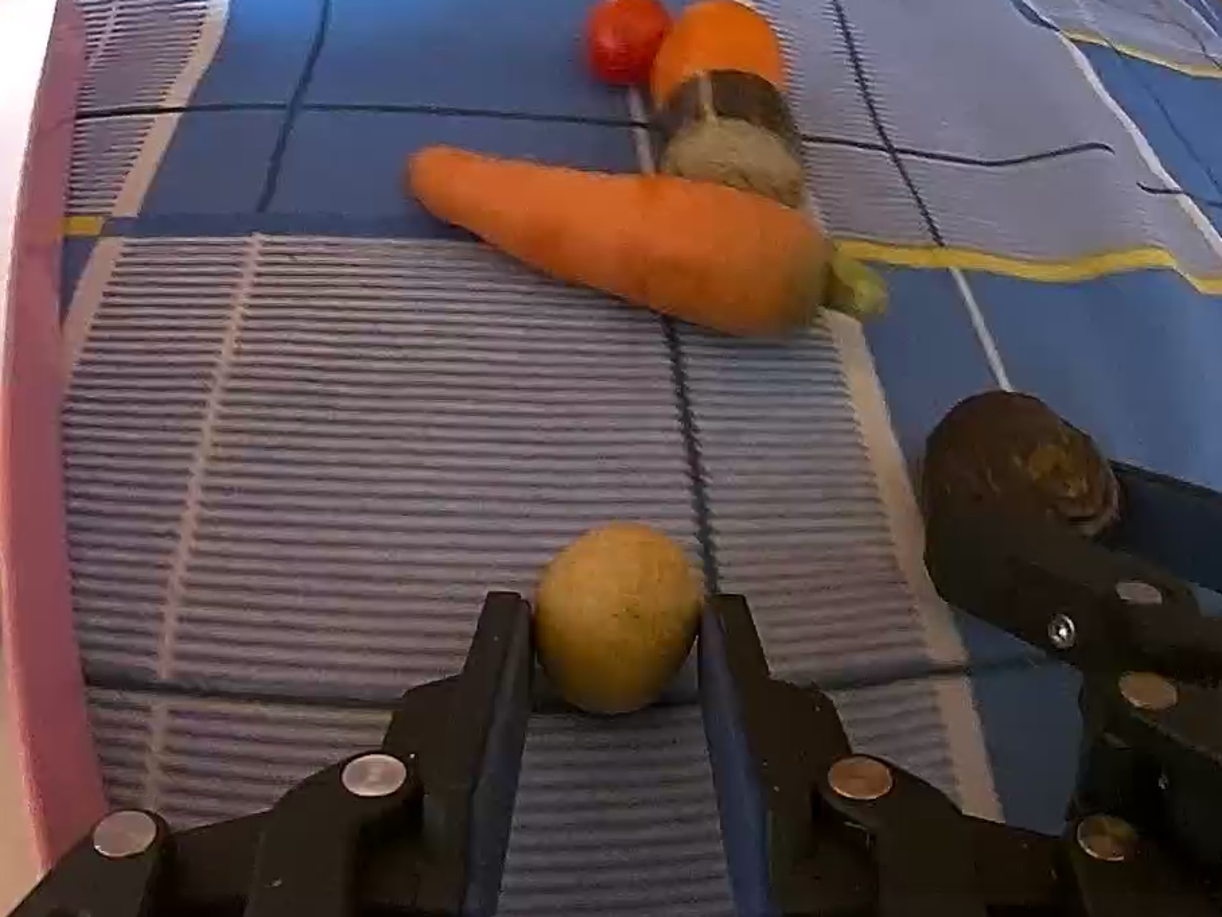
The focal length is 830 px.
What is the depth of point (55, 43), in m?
0.167
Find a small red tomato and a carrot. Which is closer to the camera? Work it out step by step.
Small red tomato: pixel (629, 23), depth ≈ 21.5 cm
Carrot: pixel (711, 255), depth ≈ 15.9 cm
Compare the depths: 15.9 < 21.5
Closer: carrot
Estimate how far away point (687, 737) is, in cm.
12.1
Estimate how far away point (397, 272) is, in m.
0.172
